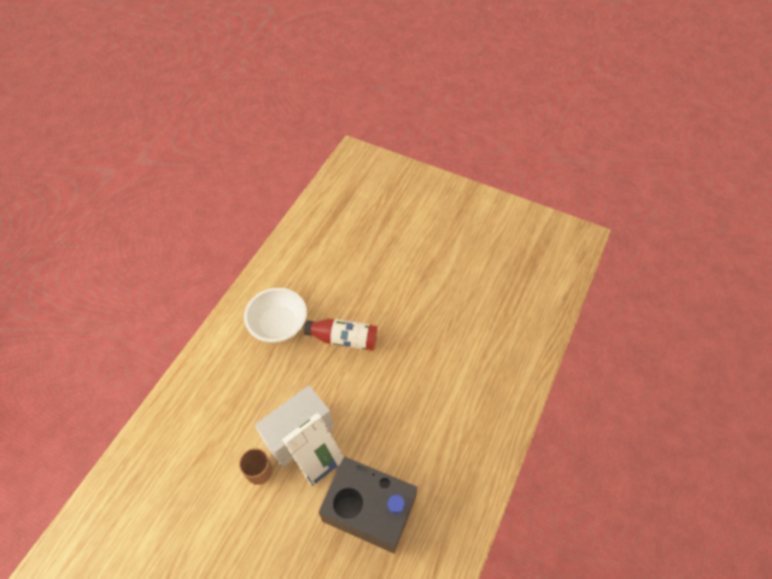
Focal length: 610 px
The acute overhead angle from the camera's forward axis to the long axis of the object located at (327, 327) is 80°.
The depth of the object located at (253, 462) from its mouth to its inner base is 0.05m.
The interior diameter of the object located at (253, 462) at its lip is 0.05m.
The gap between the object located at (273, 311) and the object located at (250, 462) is 0.21m.
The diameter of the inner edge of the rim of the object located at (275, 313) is 0.11m.
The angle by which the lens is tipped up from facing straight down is 33°.
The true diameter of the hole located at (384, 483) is 0.02m.
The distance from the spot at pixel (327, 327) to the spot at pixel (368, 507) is 0.35m.
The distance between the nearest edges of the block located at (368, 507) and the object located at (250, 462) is 0.11m.
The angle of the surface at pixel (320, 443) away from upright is 31°.
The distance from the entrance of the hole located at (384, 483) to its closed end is 0.02m.
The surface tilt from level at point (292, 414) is 0°.
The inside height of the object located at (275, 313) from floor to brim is 0.03m.
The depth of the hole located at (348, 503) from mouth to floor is 0.06m.
